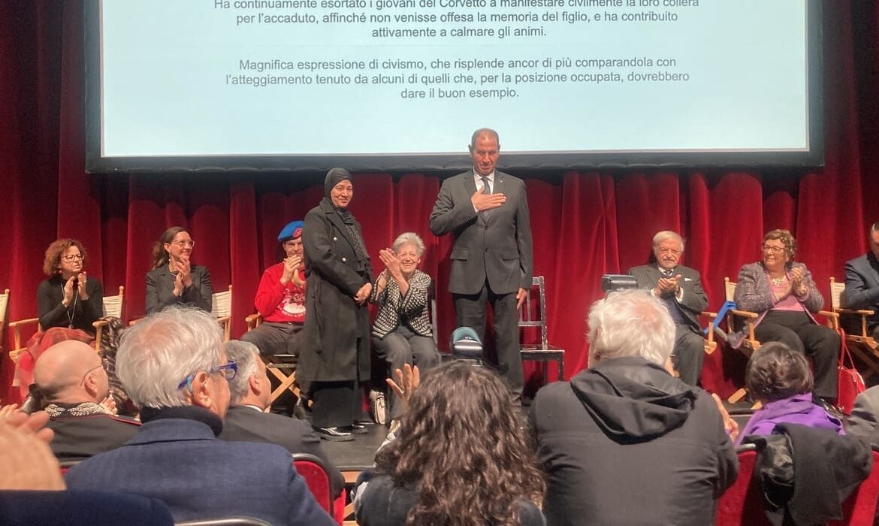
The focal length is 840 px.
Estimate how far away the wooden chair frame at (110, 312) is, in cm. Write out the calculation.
Edges: (122, 285), (97, 351)
True size ≈ 39.4 cm
Apparent size = √((122 − 97)² + (351 − 285)²) = 71 px
Distance = focal length × true size ÷ apparent size = 840 × 39.4 ÷ 71 = 466.1 cm
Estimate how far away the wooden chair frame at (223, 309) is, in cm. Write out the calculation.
Edges: (228, 285), (227, 340)
True size ≈ 30.2 cm
Apparent size = √((228 − 227)² + (340 − 285)²) = 55 px
Distance = focal length × true size ÷ apparent size = 840 × 30.2 ÷ 55 = 461.2 cm
